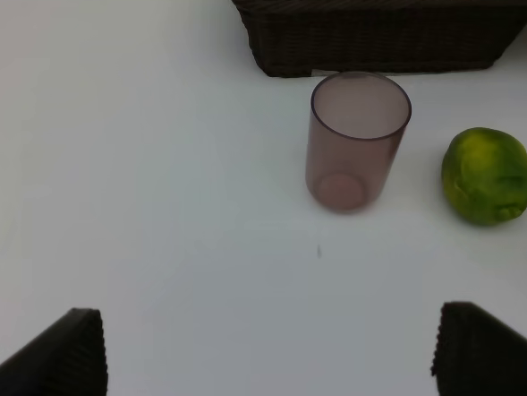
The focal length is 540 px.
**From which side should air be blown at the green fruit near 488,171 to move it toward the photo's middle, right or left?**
right

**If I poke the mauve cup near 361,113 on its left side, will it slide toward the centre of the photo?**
no

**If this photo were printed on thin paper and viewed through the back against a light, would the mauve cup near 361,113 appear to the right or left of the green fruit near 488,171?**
right

